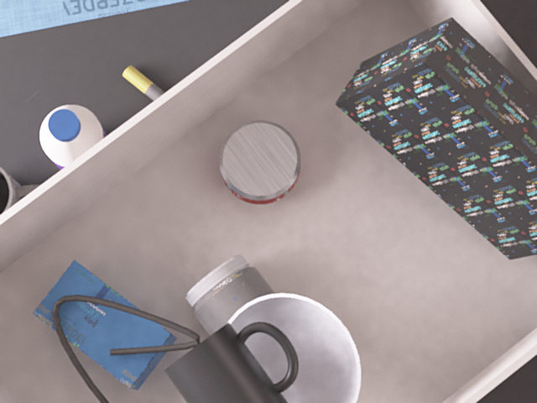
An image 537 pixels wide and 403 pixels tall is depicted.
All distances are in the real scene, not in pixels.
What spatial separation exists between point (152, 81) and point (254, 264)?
0.745 feet

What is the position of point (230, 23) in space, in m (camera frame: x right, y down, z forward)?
(-0.041, -0.192, 1.395)

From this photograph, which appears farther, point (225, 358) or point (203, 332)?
point (203, 332)

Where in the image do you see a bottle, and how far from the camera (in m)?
(70, 133), 1.221 m

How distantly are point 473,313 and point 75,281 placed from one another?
41.2 centimetres

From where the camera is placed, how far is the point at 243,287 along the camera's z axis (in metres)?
1.269

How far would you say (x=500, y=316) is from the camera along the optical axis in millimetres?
1338

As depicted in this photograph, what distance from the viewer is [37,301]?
1.343 metres

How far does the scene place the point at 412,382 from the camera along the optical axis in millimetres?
1327

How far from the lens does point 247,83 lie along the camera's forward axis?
1362 mm

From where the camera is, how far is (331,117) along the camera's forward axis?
1.374 m

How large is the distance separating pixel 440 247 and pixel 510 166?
18.6cm

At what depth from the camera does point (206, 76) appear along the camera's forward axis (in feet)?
4.031

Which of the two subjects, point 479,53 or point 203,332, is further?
point 203,332

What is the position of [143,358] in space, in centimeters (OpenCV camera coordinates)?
(-12.3, 15.4, 126.0)

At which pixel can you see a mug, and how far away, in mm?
[232,368], 1151 mm

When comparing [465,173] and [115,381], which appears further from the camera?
[115,381]

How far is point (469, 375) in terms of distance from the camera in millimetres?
1328

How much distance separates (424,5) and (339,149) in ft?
0.575
